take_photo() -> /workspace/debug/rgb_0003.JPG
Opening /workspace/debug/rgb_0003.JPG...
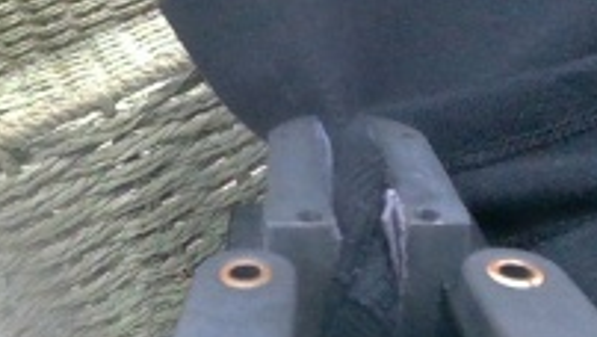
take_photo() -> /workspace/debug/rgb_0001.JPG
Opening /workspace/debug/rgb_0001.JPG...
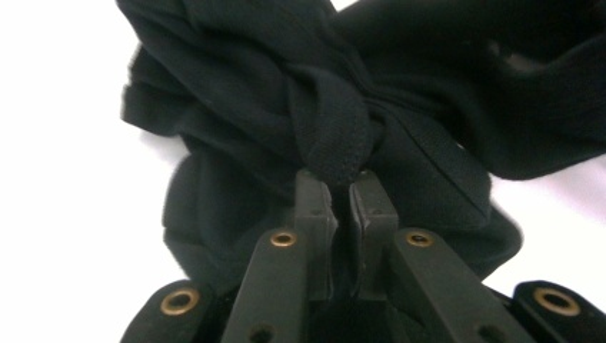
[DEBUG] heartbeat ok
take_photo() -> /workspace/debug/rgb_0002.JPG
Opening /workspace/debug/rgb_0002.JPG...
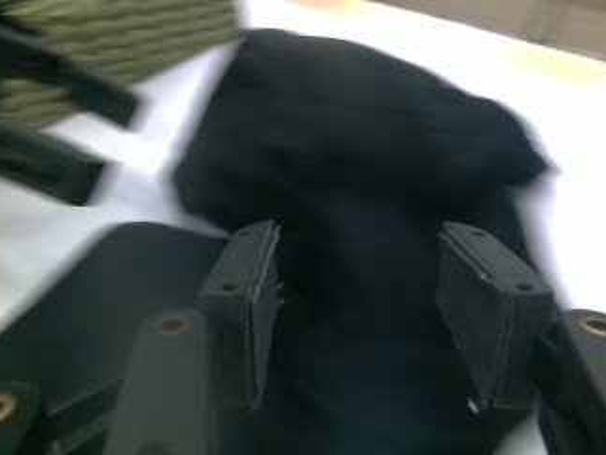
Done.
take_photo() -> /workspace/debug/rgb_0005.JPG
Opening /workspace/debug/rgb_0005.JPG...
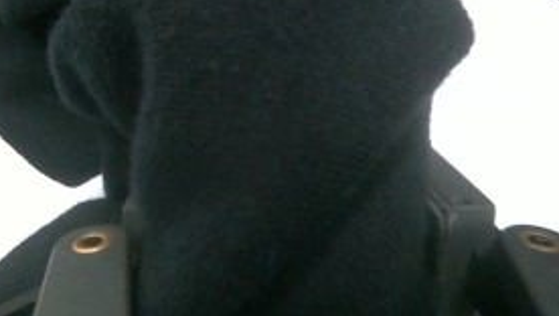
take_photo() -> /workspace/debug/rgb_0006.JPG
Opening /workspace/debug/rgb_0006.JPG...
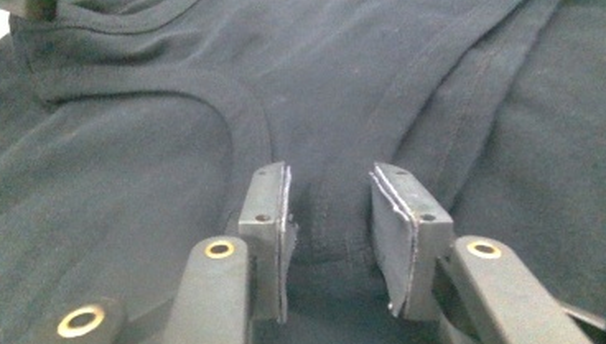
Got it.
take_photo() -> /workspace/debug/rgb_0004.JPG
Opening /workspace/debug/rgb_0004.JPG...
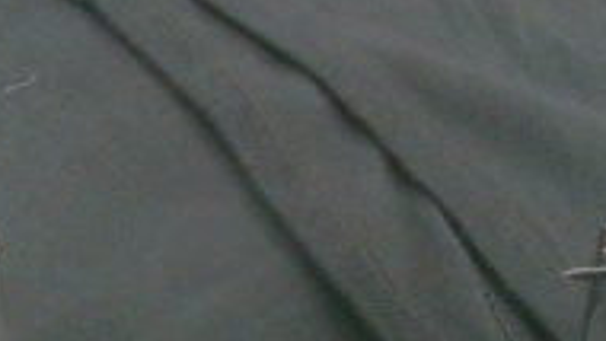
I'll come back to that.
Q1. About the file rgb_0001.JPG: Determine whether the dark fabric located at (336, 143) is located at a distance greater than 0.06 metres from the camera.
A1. yes

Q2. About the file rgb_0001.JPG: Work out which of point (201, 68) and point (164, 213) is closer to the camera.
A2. Should be point (201, 68).

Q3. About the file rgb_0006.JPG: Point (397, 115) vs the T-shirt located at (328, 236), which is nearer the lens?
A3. The T-shirt located at (328, 236), I think.

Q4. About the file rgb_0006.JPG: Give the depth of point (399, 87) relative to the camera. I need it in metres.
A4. Estimated at 0.148 metres.

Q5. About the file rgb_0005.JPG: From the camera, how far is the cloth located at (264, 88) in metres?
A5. Estimated at 0.056 metres.

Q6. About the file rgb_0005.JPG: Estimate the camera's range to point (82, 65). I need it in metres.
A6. Looks like 0.063 metres.

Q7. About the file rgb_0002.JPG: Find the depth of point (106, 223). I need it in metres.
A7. 0.244 metres, roughly.

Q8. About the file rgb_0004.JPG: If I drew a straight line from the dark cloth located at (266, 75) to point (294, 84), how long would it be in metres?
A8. About 0.007 metres, straight-line.

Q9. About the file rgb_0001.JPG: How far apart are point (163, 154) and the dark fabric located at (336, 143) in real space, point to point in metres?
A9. Looks like 0.116 metres.

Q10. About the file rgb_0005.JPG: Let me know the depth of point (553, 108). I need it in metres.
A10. Around 0.348 metres.

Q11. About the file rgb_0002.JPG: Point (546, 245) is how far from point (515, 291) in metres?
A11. Roughly 0.170 metres.

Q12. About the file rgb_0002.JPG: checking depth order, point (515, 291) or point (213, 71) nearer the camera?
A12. Should be point (515, 291).

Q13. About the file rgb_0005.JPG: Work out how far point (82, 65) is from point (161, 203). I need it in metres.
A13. About 0.024 metres, straight-line.

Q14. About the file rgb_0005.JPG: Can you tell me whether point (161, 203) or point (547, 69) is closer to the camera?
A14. Point (161, 203) is closer.

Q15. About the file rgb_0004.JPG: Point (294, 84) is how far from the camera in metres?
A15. The camera is 0.171 metres from point (294, 84).

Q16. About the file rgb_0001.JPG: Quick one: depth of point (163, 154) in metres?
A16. Somewhere near 0.175 metres.

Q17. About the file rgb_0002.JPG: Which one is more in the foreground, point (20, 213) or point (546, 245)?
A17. It looks like point (546, 245) is nearer.

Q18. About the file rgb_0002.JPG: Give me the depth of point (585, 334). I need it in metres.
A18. I'd estimate 0.060 metres.

